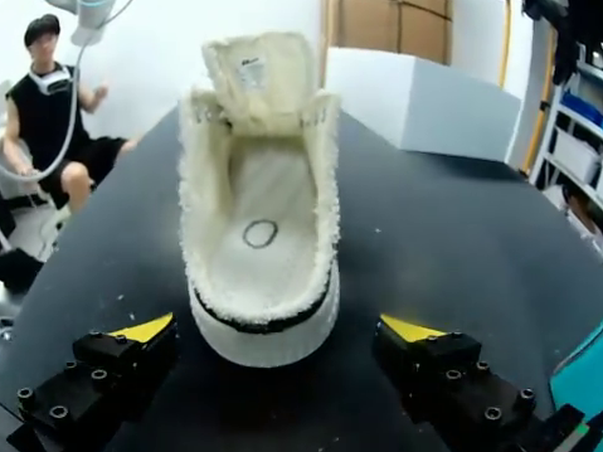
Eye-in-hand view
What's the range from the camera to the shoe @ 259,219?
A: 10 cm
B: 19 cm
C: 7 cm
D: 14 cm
B
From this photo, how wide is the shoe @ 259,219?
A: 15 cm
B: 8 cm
B
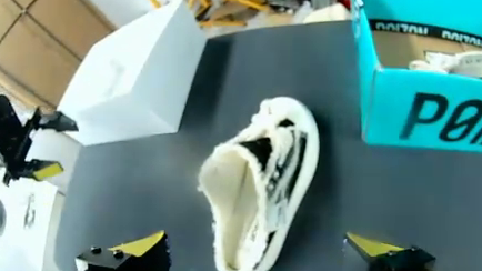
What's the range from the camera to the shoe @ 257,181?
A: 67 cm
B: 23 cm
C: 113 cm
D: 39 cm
B
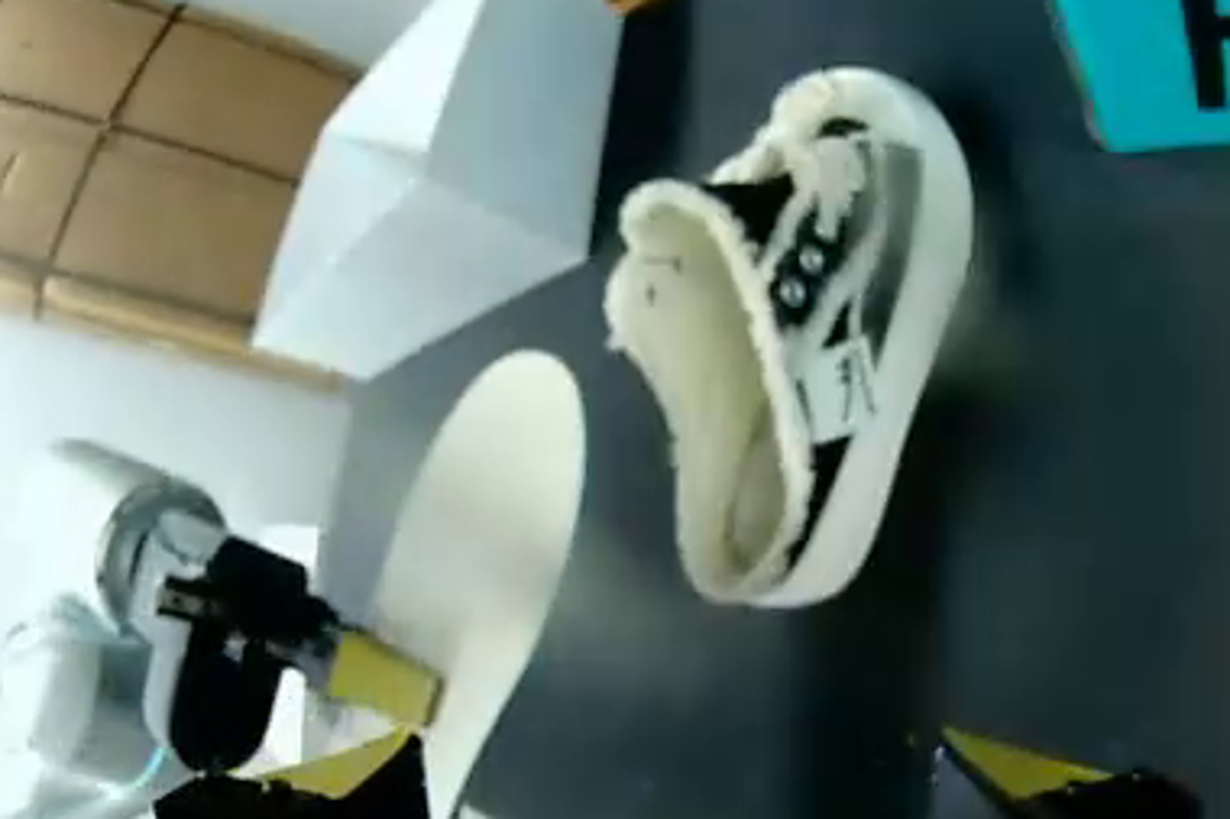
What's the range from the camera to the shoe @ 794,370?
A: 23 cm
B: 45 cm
A
